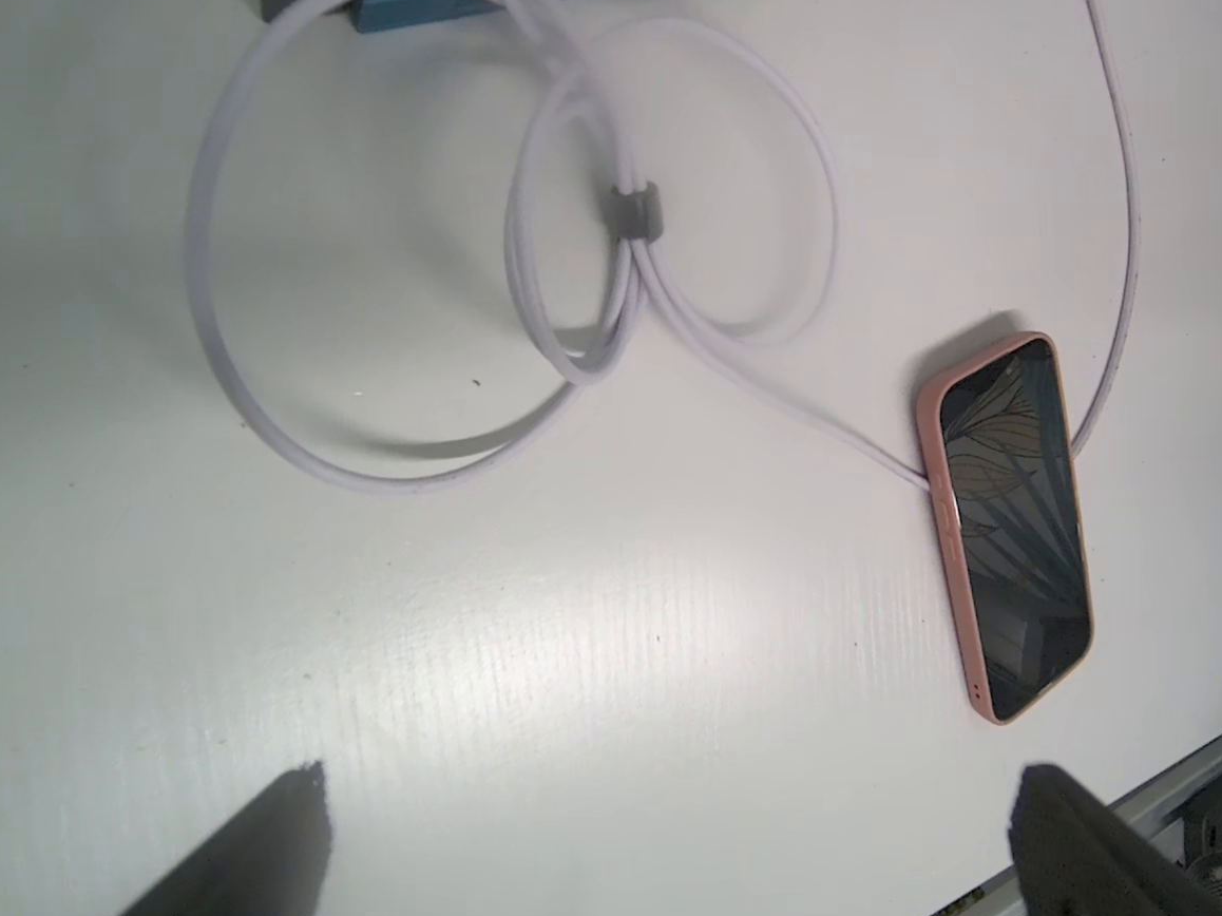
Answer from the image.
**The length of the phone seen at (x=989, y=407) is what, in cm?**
I'd put the phone seen at (x=989, y=407) at 14.7 centimeters.

